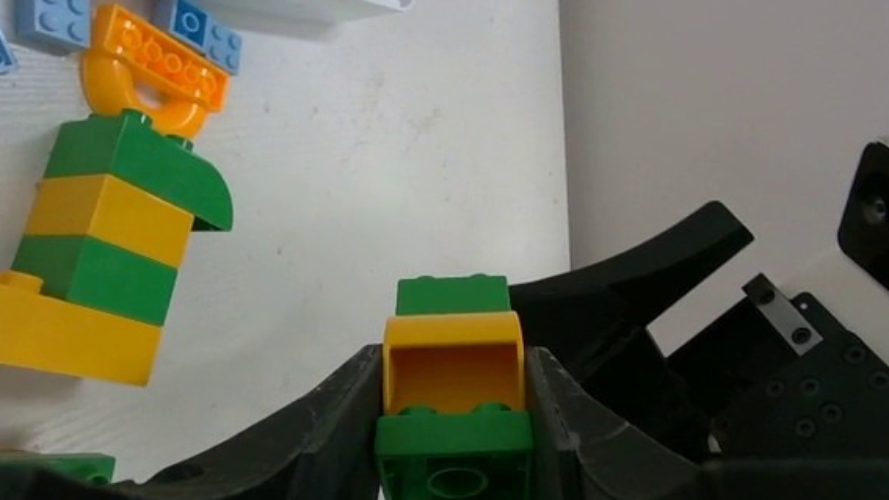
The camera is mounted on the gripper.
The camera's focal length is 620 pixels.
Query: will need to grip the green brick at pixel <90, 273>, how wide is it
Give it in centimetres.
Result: 1.8
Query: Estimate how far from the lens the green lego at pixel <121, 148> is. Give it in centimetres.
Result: 17.7
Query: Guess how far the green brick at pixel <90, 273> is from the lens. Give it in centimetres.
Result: 17.0
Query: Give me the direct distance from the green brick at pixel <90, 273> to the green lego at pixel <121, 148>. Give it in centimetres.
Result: 3.8
